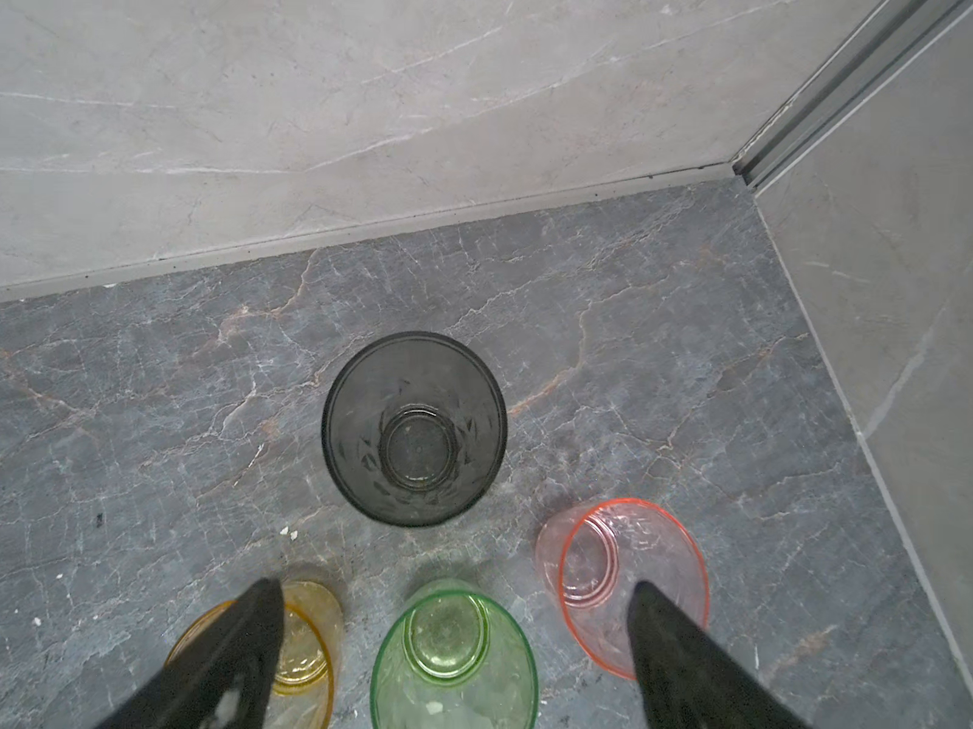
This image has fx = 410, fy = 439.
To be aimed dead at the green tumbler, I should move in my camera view down.
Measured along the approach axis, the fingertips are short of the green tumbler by 10.1 centimeters.
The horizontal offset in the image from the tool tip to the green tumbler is 0.5 centimeters left.
